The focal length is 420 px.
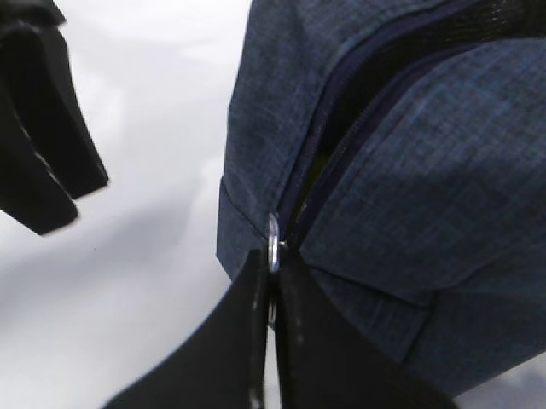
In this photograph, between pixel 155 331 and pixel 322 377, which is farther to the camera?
pixel 155 331

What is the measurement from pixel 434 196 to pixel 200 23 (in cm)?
52.3

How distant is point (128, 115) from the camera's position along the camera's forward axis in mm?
396

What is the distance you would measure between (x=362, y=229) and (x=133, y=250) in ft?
0.647

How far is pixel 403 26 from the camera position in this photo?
12.6 centimetres

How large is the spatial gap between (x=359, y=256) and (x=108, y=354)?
167 mm

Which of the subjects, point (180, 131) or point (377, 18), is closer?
point (377, 18)

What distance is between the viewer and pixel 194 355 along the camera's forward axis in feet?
0.227

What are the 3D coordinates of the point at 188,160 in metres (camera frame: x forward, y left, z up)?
(0.348, 0.072, 0.023)

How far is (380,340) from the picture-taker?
0.499 feet

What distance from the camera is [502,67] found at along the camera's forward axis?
0.336ft

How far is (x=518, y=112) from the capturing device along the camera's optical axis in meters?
0.095

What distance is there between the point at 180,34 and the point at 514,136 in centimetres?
50.3

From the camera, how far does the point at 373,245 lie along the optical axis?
12.7 centimetres

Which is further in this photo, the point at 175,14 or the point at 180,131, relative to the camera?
the point at 175,14

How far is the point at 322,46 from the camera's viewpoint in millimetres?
127

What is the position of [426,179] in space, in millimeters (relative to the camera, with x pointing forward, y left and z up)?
(106, -38, 2)

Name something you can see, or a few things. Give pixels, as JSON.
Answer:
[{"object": "slit", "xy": [323, 152]}]
